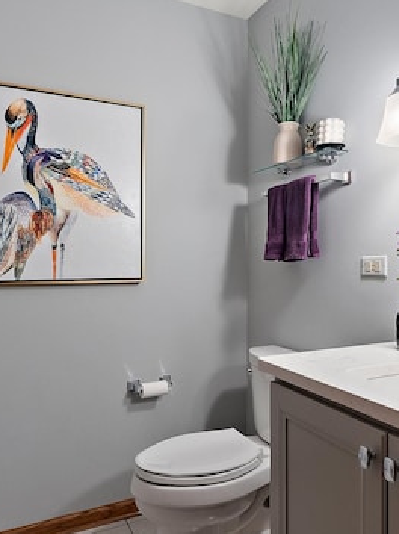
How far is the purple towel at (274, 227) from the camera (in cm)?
191.5
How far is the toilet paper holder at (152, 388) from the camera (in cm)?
204.1
